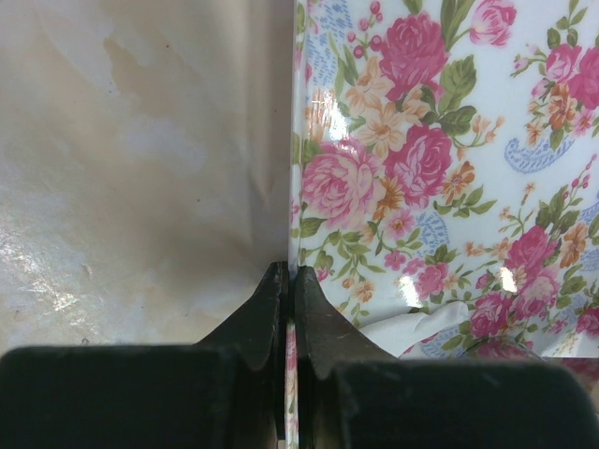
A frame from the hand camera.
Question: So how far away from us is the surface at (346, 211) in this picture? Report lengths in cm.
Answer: around 14.4 cm

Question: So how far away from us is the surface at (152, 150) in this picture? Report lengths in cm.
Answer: around 11.3 cm

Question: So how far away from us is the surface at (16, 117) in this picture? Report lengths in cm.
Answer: around 9.8 cm

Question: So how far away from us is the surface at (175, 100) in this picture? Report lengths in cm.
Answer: around 11.0 cm

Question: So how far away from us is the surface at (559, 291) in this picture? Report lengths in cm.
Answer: around 21.1 cm

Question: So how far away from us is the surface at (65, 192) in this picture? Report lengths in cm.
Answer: around 10.9 cm

